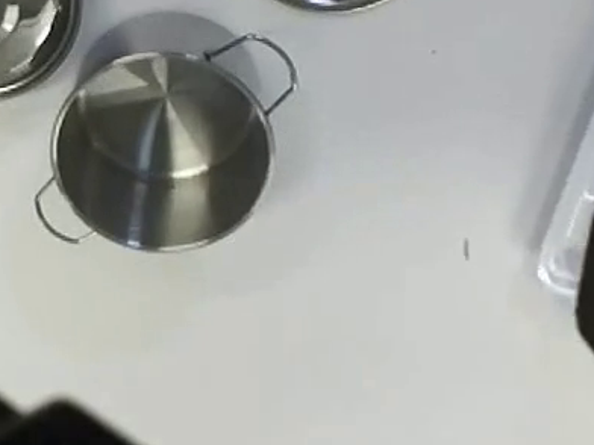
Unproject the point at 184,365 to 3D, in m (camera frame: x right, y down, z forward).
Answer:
(-0.062, 0.077, 0.609)

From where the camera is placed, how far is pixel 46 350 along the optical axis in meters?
0.61

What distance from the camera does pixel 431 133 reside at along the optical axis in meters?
0.55

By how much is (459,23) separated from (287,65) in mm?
79

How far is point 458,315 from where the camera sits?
1.942ft

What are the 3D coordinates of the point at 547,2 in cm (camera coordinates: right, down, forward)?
(10.9, -9.9, 51.8)

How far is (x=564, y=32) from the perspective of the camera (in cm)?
52.5

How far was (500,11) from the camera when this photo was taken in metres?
0.52

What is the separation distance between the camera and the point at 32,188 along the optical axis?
0.56 m

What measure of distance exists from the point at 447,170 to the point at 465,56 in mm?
57

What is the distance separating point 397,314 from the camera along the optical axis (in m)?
0.59

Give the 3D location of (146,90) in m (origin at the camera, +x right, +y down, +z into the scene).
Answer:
(-0.066, -0.058, 0.485)

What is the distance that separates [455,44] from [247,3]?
0.10m

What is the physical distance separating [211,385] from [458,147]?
7.31 inches

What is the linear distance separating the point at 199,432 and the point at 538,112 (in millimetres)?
250

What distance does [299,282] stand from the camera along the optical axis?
1.919 feet

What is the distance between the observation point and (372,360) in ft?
1.99

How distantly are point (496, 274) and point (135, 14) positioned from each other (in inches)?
8.60
